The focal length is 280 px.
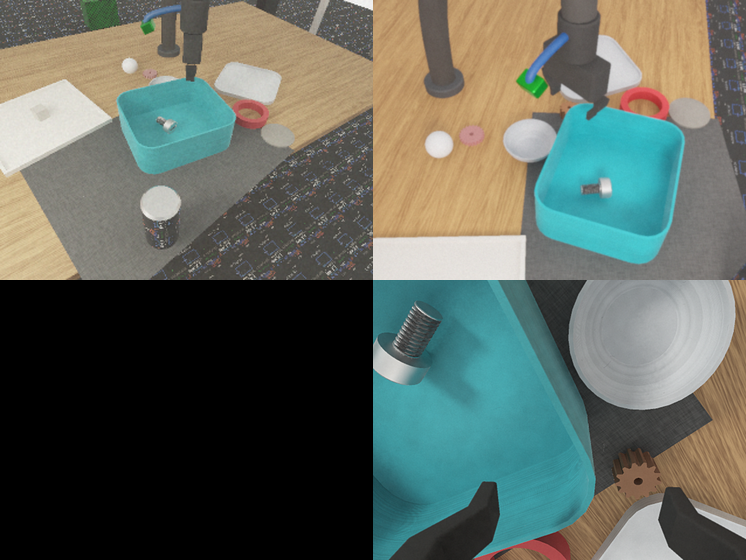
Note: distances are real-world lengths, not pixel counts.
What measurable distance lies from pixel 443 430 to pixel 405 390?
0.151ft

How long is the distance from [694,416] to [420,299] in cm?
23.8

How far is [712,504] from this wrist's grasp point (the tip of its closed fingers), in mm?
208

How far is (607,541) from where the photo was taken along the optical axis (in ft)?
1.011

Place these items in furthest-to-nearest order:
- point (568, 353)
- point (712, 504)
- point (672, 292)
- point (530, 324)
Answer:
point (712, 504)
point (568, 353)
point (672, 292)
point (530, 324)

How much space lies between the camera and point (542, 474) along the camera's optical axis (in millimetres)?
246

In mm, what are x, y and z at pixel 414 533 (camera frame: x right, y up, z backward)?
(-133, -103, -257)

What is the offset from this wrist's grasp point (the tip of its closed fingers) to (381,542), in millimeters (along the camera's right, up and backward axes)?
(-167, -66, -103)

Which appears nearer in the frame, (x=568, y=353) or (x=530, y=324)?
(x=530, y=324)

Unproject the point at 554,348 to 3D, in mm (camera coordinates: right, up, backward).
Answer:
(-4, 51, -200)

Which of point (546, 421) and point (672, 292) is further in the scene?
point (546, 421)

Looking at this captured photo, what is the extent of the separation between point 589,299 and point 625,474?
5.69 inches

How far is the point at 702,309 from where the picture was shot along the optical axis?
193mm

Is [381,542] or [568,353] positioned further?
[381,542]

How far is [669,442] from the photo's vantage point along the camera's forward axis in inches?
10.09

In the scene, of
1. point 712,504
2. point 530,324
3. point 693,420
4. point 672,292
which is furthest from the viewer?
point 712,504

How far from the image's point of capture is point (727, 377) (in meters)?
0.230

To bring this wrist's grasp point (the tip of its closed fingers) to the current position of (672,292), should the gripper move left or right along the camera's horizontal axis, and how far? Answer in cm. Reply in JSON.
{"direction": "right", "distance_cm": 6.8}

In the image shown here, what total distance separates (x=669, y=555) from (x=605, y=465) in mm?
145

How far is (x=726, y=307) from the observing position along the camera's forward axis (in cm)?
17.7

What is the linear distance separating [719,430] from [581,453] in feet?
0.524

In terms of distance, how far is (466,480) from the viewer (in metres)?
0.279

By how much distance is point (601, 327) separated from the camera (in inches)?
8.29

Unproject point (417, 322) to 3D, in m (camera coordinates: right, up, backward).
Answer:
(-0.095, 0.065, -0.189)

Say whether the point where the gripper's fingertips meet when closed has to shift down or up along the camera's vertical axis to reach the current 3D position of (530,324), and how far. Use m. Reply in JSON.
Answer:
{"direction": "up", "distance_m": 0.093}

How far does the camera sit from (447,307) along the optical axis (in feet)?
0.685
